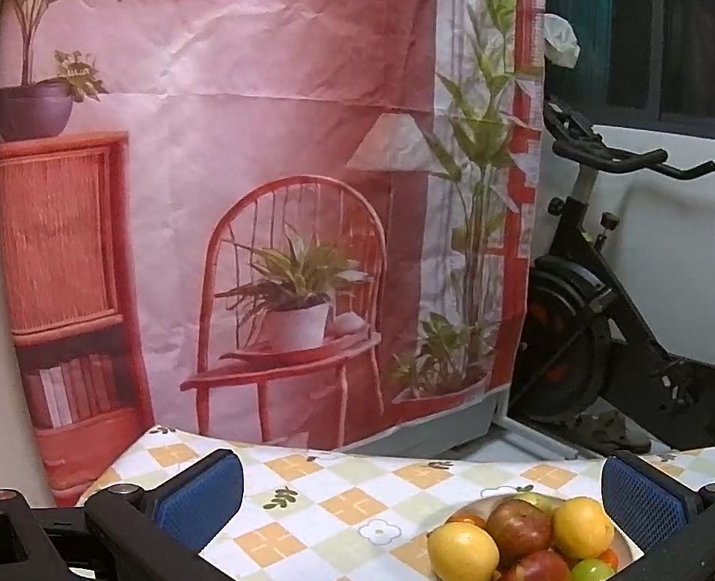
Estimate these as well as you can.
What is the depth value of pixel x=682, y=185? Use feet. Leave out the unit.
4.8
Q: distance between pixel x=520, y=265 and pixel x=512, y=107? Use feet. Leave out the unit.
1.4
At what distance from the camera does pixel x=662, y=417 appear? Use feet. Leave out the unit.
4.3
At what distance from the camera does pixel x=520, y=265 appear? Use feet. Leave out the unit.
4.8
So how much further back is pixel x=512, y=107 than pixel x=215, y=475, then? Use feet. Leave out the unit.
3.9
